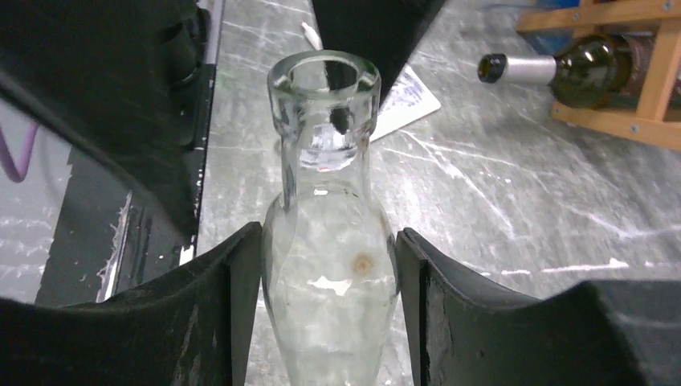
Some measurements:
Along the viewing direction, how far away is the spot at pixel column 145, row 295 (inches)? 2.9 inches
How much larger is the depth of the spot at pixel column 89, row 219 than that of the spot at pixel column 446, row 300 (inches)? 9.2 inches
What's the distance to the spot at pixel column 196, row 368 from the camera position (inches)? 3.1 inches
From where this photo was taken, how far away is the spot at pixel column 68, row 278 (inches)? 11.2 inches
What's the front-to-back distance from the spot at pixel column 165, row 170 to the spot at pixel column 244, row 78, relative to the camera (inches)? 12.7 inches
